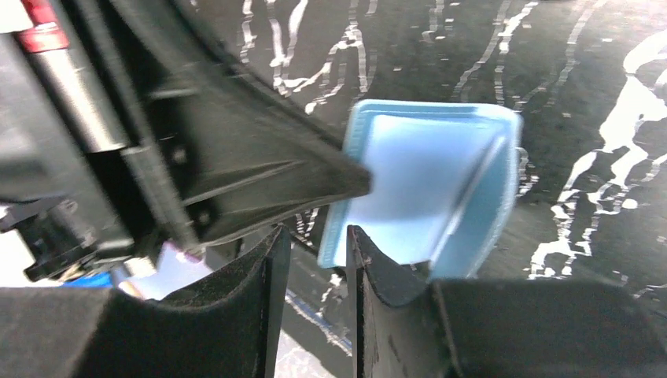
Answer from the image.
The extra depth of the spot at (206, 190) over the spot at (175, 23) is 1.1 inches.
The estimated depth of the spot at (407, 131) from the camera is 5.7 inches.
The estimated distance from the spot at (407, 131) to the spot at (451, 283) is 4.6 inches.
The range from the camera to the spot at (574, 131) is 6.4 inches.
